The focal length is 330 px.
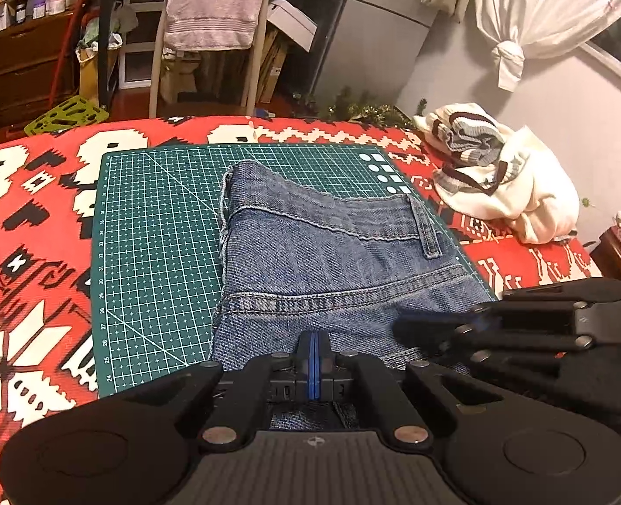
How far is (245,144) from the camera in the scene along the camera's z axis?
298mm

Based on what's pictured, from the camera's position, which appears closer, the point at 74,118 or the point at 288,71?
the point at 74,118

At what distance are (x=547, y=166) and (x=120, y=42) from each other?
1.480m

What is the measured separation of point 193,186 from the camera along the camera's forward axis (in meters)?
0.242

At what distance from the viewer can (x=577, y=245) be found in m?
0.400

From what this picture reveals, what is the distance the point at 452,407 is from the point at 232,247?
12.6cm

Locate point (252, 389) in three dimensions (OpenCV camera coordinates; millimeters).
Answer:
(-16, 36, 80)

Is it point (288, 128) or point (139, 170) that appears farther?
point (288, 128)

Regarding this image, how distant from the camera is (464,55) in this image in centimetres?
122.7

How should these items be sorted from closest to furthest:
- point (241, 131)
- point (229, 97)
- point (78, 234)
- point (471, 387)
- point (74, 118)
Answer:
point (471, 387)
point (78, 234)
point (241, 131)
point (74, 118)
point (229, 97)

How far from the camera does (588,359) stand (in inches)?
3.42

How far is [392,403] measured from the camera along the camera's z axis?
0.234 feet

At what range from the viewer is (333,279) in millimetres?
176

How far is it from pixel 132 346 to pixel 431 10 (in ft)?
5.700

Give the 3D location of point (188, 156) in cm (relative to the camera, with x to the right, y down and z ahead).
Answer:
(-10.9, -8.6, 26.5)

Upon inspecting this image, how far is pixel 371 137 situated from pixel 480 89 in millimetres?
1243

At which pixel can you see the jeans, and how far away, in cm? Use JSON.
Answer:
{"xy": [334, 266], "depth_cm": 18.2}

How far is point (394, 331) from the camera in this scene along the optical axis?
0.596 ft
